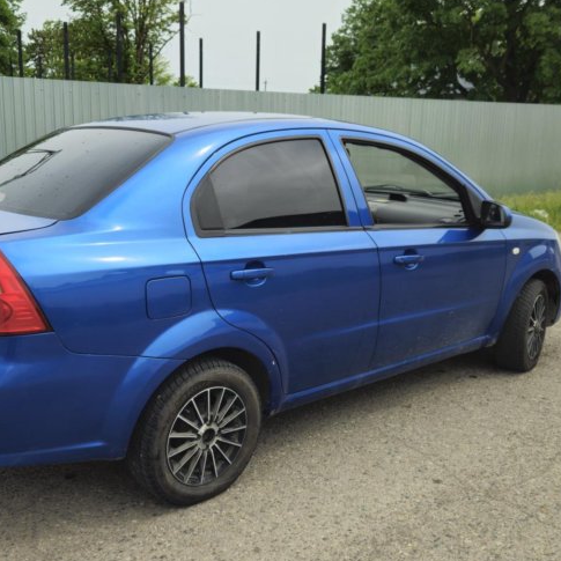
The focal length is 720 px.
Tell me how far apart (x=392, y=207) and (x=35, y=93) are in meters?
6.01

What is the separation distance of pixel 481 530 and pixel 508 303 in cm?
197

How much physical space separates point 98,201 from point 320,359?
1312mm

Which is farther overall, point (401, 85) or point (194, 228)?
point (401, 85)

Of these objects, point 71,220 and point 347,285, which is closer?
point 71,220

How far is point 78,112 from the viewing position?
9.05 metres

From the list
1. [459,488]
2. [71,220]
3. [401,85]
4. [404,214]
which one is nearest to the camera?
[71,220]

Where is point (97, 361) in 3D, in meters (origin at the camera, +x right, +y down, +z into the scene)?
(-0.66, 0.29, 2.56)

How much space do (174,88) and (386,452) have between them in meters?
7.75

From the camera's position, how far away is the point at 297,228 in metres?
3.28

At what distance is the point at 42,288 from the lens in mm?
2420

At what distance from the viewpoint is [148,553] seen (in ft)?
8.79

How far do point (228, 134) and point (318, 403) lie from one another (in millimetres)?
1762

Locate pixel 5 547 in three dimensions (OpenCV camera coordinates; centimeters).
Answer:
(-103, 100, 267)

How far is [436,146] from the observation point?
14.9m

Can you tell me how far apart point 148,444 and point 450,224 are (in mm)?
2185

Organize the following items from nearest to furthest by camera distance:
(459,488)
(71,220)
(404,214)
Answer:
(71,220) < (459,488) < (404,214)

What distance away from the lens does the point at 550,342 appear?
556 centimetres

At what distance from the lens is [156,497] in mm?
2929

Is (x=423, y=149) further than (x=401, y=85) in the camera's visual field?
No

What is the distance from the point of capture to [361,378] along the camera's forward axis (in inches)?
147

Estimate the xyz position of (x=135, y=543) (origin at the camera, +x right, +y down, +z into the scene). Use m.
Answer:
(-0.55, 1.00, 2.74)

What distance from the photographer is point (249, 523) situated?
115 inches
